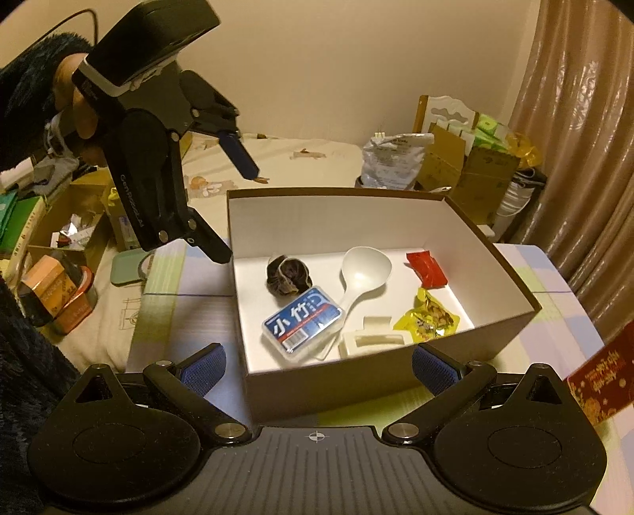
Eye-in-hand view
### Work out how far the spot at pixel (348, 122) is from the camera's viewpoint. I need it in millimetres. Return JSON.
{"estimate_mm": 1568}

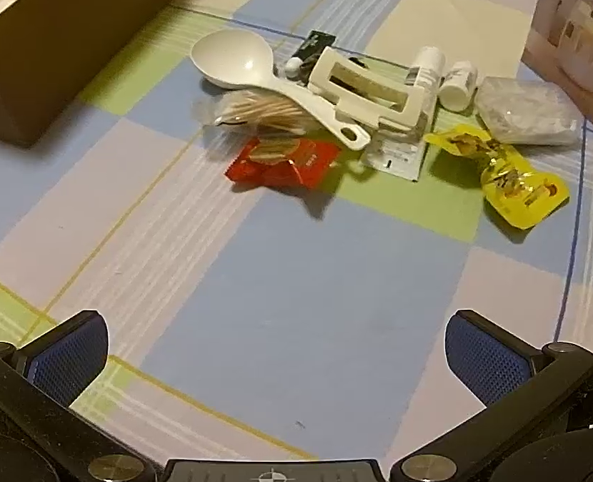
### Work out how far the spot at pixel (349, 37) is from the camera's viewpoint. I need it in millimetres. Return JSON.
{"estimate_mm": 473}

